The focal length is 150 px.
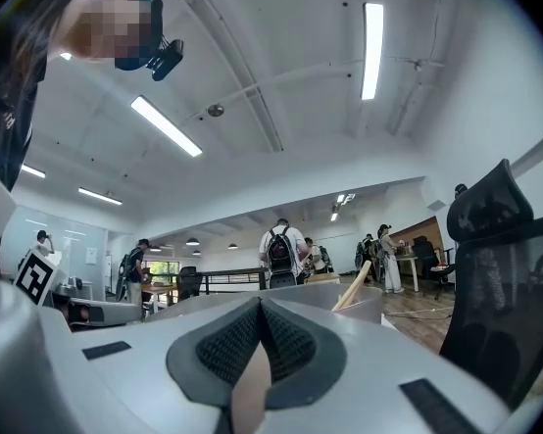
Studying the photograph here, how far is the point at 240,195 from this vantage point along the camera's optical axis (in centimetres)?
327.8

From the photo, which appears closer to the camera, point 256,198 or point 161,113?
point 161,113

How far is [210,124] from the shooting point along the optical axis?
8.401 ft

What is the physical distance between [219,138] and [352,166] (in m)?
2.837

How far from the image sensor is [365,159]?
2.702 m

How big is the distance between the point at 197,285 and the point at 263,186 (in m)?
2.398

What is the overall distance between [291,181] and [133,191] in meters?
4.961

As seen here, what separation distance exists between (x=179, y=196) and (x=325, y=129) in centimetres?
415.2

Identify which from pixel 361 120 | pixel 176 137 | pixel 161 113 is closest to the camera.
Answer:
pixel 161 113

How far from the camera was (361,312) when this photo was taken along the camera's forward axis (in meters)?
0.163

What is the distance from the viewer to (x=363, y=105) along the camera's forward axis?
2056 mm

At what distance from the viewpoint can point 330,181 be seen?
279.5 centimetres

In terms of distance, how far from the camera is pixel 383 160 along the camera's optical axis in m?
2.572

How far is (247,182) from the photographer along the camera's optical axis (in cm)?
331.7

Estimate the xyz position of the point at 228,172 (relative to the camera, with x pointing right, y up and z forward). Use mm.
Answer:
(-1049, 1109, 3530)

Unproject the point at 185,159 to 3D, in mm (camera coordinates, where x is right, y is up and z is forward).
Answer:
(-2118, 1480, 3249)

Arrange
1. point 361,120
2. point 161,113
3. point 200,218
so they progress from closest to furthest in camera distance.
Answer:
point 161,113, point 361,120, point 200,218

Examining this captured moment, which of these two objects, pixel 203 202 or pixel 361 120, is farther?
pixel 203 202

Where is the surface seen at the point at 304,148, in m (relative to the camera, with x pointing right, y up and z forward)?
(0.740, 1.525, 3.138)

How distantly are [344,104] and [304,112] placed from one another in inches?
31.04

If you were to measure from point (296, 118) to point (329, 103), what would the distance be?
0.679 meters

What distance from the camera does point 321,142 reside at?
3.057 metres
